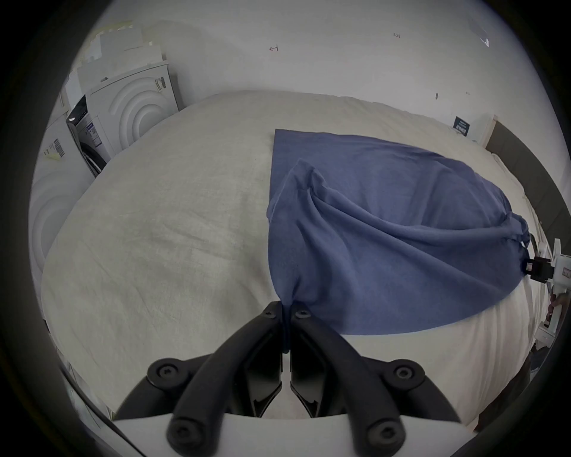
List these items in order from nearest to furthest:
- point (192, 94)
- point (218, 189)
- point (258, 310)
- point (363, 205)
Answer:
point (258, 310), point (363, 205), point (218, 189), point (192, 94)

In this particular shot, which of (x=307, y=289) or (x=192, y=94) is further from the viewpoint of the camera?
(x=192, y=94)

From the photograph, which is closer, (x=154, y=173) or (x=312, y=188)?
(x=312, y=188)

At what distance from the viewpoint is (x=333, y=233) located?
154 millimetres

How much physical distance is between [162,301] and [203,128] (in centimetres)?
39.6

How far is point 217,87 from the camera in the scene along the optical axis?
721mm

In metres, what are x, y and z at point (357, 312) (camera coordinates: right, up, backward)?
(0.058, -0.067, -0.118)

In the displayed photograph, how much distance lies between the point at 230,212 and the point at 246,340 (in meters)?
0.141

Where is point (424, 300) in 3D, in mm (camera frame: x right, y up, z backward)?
(135, -69, -118)

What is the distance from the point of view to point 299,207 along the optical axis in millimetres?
171

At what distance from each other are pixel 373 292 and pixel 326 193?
110 mm

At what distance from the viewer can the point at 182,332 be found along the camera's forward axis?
0.353 ft

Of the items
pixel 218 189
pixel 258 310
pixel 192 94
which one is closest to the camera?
pixel 258 310

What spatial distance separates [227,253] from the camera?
0.495 ft

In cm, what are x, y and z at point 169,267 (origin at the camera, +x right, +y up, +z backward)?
(-11.7, -3.8, -14.1)

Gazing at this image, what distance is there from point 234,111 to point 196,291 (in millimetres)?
513

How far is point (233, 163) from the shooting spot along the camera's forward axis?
235mm

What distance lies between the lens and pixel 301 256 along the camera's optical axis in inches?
5.49

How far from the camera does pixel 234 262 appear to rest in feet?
0.479

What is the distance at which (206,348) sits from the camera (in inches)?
4.03

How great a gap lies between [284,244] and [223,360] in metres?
0.105

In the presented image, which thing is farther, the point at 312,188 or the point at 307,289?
the point at 312,188

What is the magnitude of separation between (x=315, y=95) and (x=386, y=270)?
2.653ft
